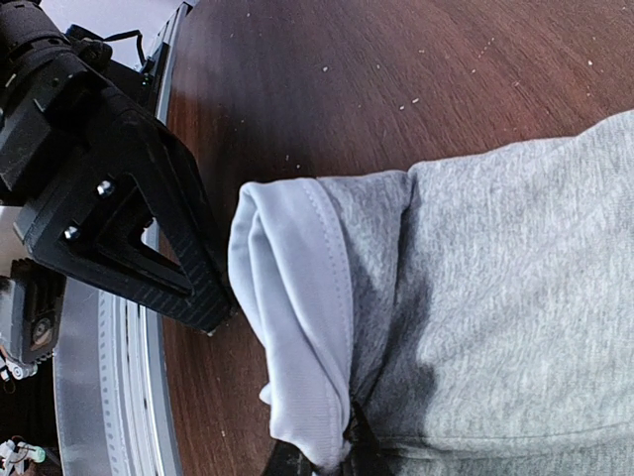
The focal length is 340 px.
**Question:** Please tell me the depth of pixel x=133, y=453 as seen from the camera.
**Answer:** Approx. 7.9 inches

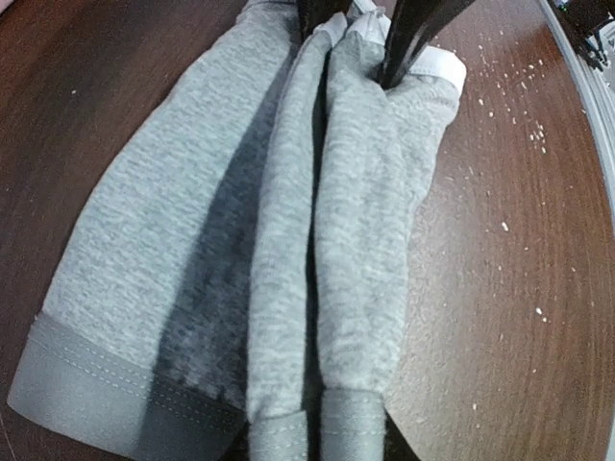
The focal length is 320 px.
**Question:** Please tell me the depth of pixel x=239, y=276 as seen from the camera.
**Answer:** Approx. 3.8 inches

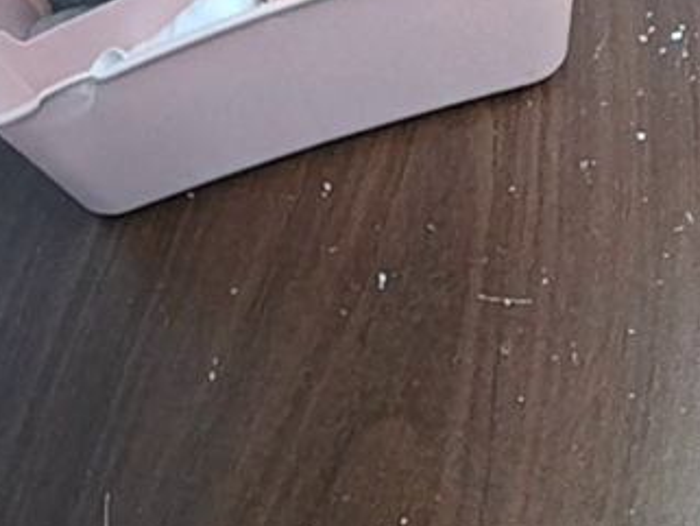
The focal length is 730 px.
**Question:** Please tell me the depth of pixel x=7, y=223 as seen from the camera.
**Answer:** Approx. 12.7 inches

